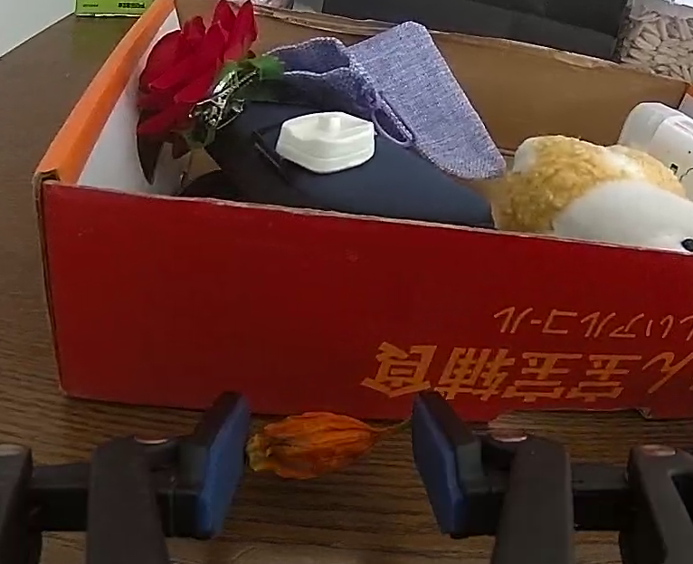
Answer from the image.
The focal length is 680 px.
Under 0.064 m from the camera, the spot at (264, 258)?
No
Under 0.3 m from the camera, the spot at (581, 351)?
Yes
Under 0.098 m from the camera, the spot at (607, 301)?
No
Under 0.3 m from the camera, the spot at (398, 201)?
Yes
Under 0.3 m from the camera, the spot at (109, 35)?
No
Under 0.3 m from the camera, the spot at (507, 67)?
No
